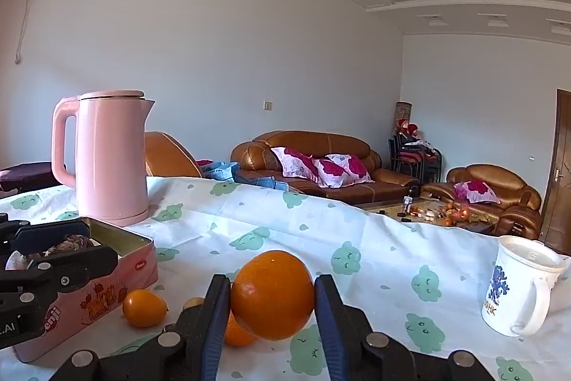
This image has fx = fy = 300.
the orange near (272, 291) how wide
A. 0.023 m
B. 0.034 m
B. 0.034 m
Estimate how far the pink tin box near (74, 310) lies from the pink kettle near (110, 180) in the physical scene.
A. 0.159 m
B. 0.283 m
B. 0.283 m
